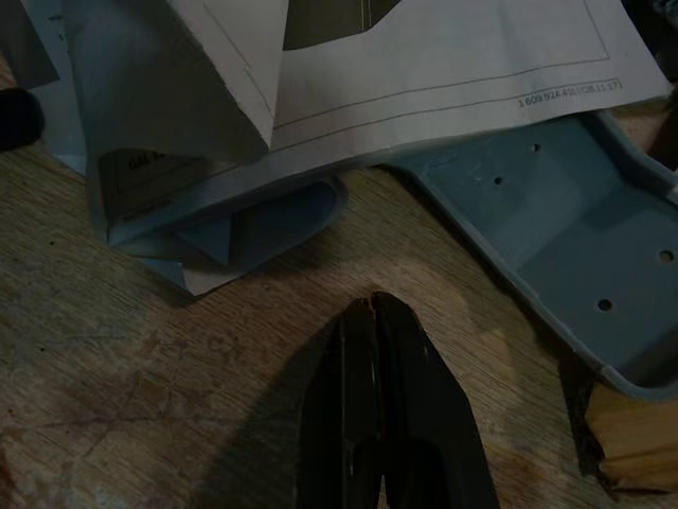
So how far away from us is the spot at (140,385) in this picture, in cm? Roughly is fine. Just the number.
10
How far into the scene is the spot at (33,207), counting from the camera, in cm? Roughly is fine. Just the number.
10
Measure the straight-line distance from the spot at (140,385) to the paper at (317,107). Report lengths in cm. Roughly is fine. Just the number.
8
